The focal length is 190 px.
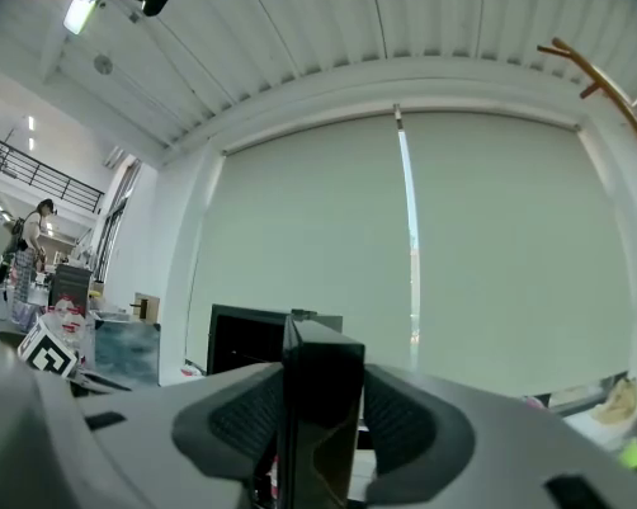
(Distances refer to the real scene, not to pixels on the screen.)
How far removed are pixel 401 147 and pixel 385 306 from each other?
3.468 ft

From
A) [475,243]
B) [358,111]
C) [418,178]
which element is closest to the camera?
[475,243]

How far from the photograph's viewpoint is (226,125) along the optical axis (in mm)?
1661

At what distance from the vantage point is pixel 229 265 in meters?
1.401

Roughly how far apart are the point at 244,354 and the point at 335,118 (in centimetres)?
177.2

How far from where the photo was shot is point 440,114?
1.133 metres

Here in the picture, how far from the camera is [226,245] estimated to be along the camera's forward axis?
1468 mm

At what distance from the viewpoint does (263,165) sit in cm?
158.9

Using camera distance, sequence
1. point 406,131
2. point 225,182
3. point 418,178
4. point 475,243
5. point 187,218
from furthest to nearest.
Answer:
point 225,182 → point 187,218 → point 406,131 → point 418,178 → point 475,243

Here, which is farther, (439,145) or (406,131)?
(406,131)

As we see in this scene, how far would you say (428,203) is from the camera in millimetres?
1002

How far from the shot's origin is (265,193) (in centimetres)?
146.9

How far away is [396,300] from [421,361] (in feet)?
1.111

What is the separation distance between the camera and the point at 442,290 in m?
0.856

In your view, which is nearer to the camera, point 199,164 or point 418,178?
point 418,178

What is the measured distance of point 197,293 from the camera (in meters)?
1.459

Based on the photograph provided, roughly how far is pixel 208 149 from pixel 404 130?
1836 mm

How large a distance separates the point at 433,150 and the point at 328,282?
1114 millimetres

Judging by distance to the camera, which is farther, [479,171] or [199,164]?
[199,164]

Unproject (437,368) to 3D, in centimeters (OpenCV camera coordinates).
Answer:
(58.5, 55.8, 75.4)

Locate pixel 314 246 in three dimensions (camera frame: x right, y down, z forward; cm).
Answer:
(-2.8, -4.8, 118.3)

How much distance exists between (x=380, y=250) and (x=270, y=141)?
146.0 centimetres

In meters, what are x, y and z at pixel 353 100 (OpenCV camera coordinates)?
(0.267, -1.232, 1.300)
